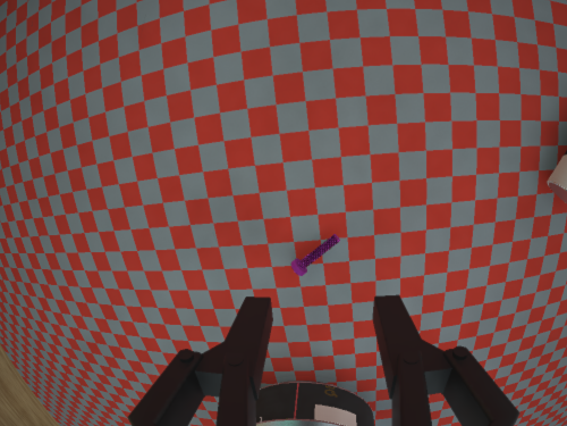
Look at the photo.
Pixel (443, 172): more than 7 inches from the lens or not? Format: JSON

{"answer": false}

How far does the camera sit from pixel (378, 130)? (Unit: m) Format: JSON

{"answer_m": 0.115}

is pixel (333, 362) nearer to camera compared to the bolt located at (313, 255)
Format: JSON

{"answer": false}

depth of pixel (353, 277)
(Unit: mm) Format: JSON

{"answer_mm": 138}

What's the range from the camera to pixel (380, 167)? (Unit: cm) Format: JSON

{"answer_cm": 11.9}

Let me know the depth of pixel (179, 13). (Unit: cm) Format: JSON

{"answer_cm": 10.8}

